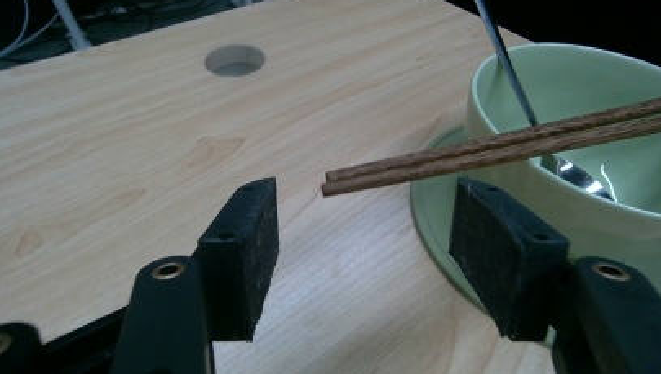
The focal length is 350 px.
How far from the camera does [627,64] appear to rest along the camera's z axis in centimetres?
18.8

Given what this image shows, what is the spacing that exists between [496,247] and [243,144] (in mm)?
185

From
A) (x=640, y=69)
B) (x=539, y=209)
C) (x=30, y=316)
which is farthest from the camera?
(x=640, y=69)

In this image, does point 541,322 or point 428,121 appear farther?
point 428,121

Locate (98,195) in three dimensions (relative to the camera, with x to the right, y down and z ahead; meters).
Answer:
(-0.133, 0.005, 0.201)

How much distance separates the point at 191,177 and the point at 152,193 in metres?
0.02

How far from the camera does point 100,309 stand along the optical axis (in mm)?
159

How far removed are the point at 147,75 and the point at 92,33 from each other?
1694 mm

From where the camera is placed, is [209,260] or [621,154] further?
[621,154]

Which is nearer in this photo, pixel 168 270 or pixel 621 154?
pixel 168 270

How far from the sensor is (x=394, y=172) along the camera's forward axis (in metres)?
0.11

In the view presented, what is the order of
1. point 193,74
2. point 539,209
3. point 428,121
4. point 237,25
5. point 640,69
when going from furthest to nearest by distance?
point 237,25
point 193,74
point 428,121
point 640,69
point 539,209

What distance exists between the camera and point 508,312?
0.07m

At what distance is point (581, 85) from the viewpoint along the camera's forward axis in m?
0.20

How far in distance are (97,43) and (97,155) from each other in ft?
5.48

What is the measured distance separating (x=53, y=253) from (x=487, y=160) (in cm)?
20.5

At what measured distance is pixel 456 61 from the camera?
311 mm

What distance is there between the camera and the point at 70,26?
1.34 m

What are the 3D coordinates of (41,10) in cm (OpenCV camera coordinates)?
(-116.6, -71.2, 141.1)

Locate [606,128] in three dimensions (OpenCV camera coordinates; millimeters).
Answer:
(103, -22, 131)

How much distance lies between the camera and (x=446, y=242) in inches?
7.31

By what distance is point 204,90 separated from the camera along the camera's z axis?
268mm

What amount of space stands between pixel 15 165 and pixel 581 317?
0.920 ft
